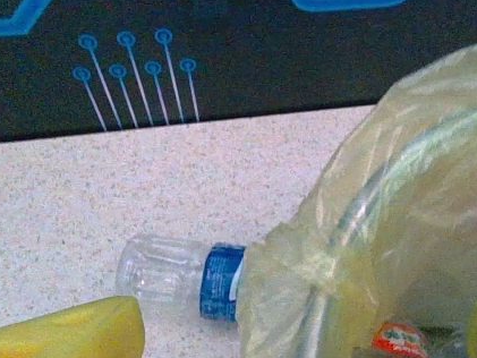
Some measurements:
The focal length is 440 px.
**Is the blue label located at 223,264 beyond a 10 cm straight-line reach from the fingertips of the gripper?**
yes

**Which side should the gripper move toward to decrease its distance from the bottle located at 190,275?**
left

